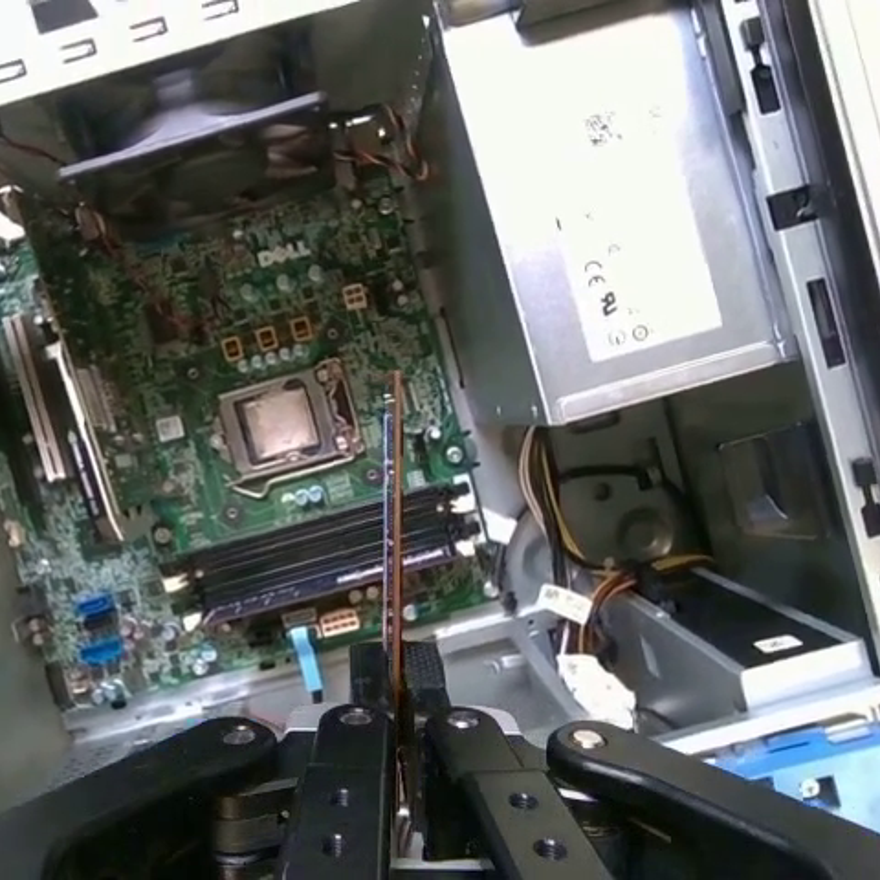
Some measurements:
<question>By the rule that equal-sized things look smaller with distance, which of two equal-sized objects at these positions would seem smallest, the processor socket or the power supply?</question>
<answer>the processor socket</answer>
<question>Moving the processor socket which way, right or left, would make it more off-centre in the picture?</question>
<answer>left</answer>
<question>A laser rangefinder at the camera fires one pulse that strikes both the power supply and the processor socket. Does the reflection off the power supply come back earlier?</question>
<answer>yes</answer>
<question>Suppose you tipped the photo onto its side so its top edge faced right. Which of the processor socket or the power supply would sit nearer the right edge?</question>
<answer>the power supply</answer>
<question>In standard image pixel coordinates, would the check x(the processor socket) > x(the power supply) pass?</question>
<answer>no</answer>
<question>Laying a cloth over one half of the frame, left or right, which half leaves the power supply covered?</question>
<answer>right</answer>
